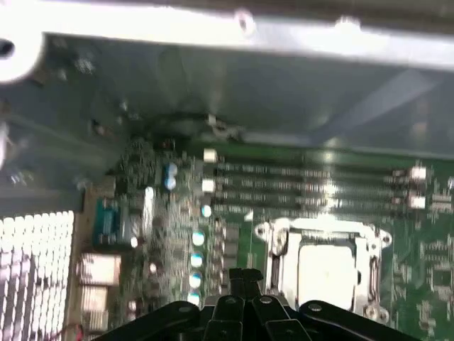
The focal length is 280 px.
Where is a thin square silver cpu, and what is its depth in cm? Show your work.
Pixel: (324, 267)
Edge pixels: (297, 273), (357, 278)
Size in the image = sqrt((357 - 297)^2 + (278 - 273)^2) = 60 px
Real size: about 4.3 cm
Depth = focal length * real size / size in the image = 280 * 4.3 / 60 = 20.1 cm
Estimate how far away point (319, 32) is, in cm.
6.0
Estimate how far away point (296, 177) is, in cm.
20.7
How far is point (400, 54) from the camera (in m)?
0.061
